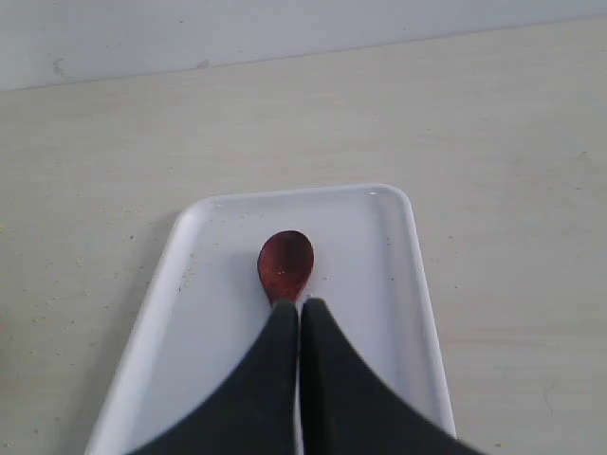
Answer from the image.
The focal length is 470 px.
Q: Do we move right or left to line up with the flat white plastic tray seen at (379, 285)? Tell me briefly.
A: Right.
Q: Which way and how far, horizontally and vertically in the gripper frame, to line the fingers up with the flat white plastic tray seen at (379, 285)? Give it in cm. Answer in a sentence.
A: You'd move 5.7 cm right and 9.3 cm down.
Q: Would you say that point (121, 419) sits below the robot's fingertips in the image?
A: Yes.
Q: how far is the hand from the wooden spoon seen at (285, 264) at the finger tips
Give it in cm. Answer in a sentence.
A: It's 21.4 cm.
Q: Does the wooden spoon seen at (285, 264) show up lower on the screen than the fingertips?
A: No.
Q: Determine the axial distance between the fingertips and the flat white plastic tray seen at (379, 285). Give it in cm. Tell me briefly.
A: 18.4 cm ahead.
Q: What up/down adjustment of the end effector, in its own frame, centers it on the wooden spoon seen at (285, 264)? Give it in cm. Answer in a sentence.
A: Move 8.3 cm down.
